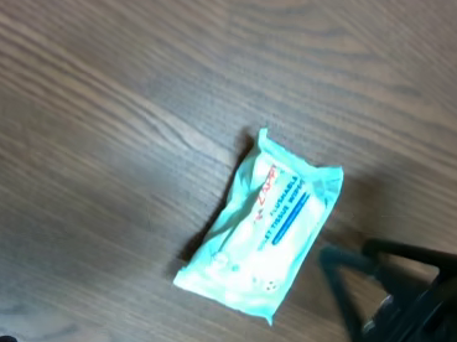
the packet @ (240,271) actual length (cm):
11.7
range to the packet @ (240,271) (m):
0.275
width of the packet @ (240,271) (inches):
2.6
